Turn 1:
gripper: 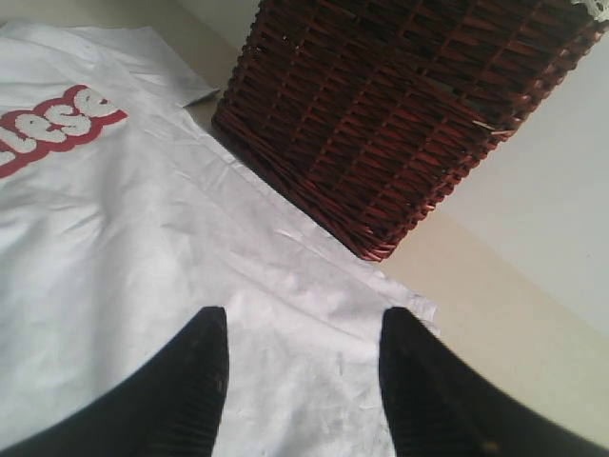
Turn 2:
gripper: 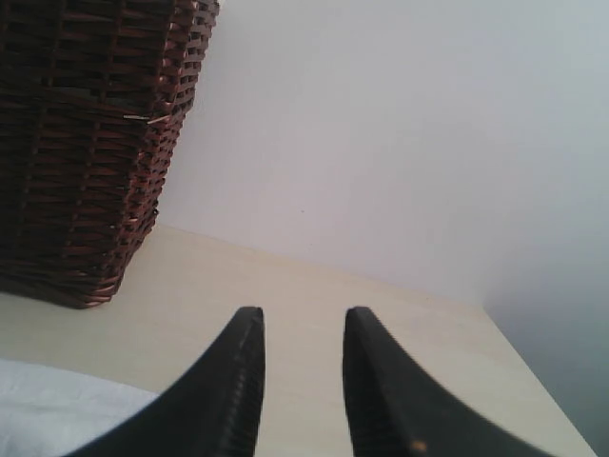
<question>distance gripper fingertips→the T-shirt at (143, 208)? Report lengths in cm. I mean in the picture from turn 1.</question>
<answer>32.2 cm away.</answer>
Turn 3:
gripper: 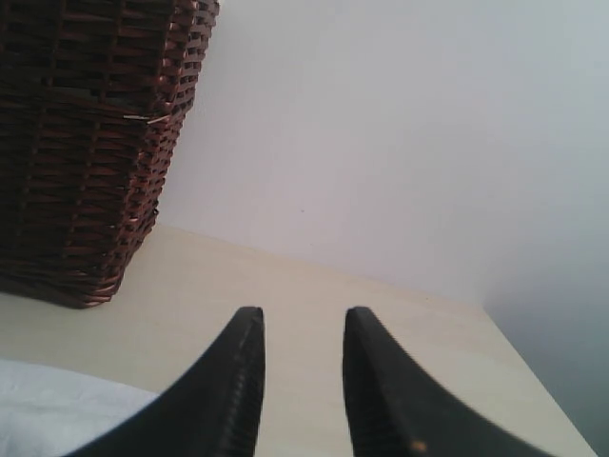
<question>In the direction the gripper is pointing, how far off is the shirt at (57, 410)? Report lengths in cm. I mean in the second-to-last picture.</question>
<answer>I'd say 16.8 cm.</answer>
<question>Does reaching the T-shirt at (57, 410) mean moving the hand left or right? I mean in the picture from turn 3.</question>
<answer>Left, I think.</answer>
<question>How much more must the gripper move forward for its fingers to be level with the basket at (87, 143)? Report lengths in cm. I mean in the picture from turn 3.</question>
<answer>Approximately 30.4 cm.</answer>
